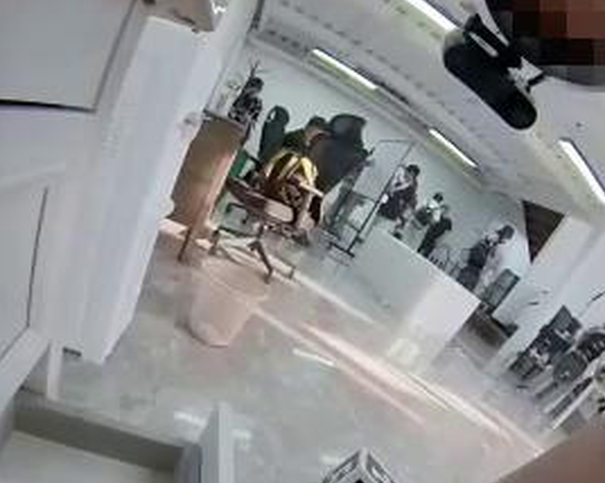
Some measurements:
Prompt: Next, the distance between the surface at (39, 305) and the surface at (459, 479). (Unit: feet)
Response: Estimated: 5.9ft.

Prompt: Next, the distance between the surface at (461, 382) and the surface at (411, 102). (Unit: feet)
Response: Estimated: 16.6ft.

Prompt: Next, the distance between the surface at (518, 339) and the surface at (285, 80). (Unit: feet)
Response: Estimated: 19.2ft.

